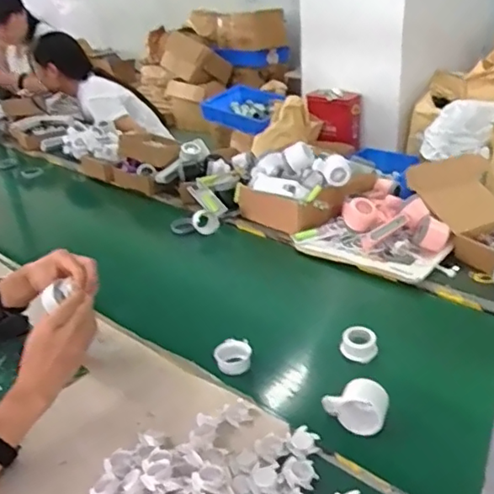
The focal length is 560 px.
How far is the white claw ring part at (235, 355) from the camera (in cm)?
84.6
